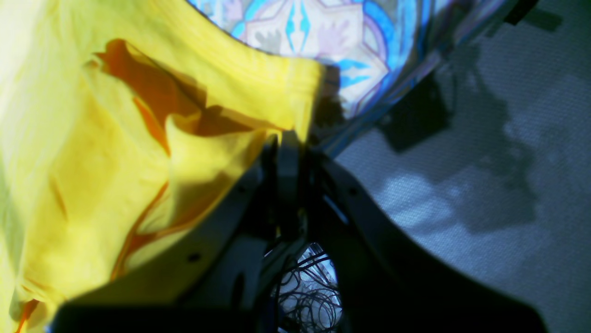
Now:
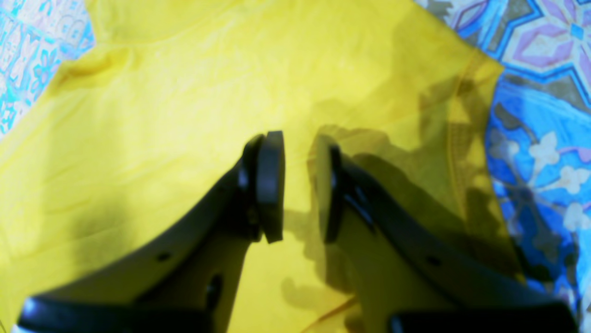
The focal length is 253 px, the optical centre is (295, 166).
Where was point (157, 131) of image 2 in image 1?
out of view
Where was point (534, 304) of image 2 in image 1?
on the gripper
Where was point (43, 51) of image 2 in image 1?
out of view
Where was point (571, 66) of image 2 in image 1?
out of view
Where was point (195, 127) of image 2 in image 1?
out of view
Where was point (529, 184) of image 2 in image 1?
out of view
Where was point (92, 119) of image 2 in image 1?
out of view
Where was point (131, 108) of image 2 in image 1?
out of view
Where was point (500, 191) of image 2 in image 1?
out of view
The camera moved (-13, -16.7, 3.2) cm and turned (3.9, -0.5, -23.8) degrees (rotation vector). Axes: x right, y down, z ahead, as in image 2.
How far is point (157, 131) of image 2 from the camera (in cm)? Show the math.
In image 1: out of view, so can't triangulate
Depth by eye ≈ 21.0 cm
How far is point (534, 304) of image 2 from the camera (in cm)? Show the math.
In image 1: it moves with the camera, so can't triangulate
Depth by eye ≈ 4.3 cm
